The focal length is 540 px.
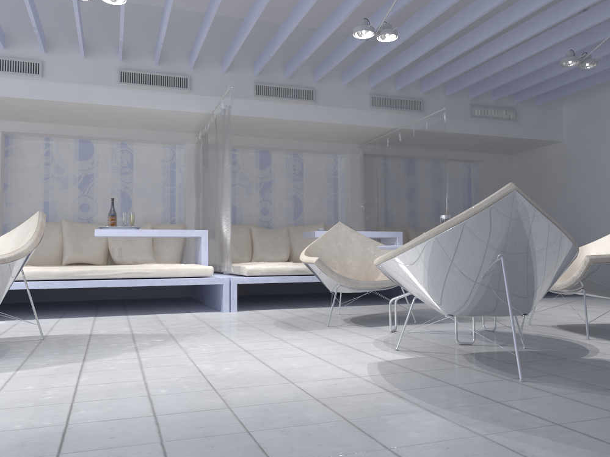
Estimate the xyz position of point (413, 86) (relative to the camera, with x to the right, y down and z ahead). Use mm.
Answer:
(1321, -1730, 6584)

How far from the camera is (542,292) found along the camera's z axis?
236 centimetres

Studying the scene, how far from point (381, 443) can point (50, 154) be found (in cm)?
600

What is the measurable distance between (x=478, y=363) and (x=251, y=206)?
196 inches

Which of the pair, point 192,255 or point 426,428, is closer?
point 426,428

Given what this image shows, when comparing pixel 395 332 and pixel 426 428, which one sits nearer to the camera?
pixel 426 428

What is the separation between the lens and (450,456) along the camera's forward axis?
4.22ft

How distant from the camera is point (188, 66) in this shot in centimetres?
567

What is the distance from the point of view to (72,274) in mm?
4275

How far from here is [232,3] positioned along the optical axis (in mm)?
5555

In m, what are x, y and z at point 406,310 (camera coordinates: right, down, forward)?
(0.88, 0.71, 4.68)

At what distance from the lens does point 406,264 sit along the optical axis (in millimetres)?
2345

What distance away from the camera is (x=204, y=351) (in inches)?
108

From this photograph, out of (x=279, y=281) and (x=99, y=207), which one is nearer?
(x=279, y=281)

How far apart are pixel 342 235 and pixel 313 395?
257 cm

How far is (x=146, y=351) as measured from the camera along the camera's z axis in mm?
2763

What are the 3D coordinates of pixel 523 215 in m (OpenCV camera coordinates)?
(0.86, -0.05, 2.13)

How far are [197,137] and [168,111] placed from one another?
2.39ft

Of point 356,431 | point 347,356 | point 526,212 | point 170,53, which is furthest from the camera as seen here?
point 170,53

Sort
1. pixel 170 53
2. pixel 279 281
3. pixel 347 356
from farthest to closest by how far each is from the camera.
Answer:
pixel 170 53
pixel 279 281
pixel 347 356

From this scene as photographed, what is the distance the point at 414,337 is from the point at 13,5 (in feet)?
15.8

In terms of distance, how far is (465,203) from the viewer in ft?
26.8

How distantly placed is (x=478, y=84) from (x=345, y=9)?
2871 millimetres
